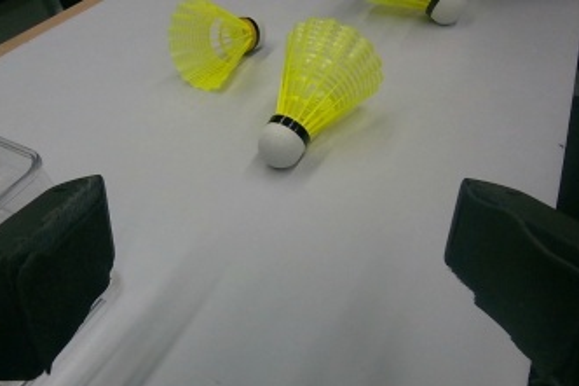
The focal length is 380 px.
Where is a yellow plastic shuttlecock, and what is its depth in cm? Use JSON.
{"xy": [213, 37], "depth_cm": 30.0}
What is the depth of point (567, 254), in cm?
6.2
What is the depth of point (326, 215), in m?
0.197
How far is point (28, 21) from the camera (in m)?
1.631
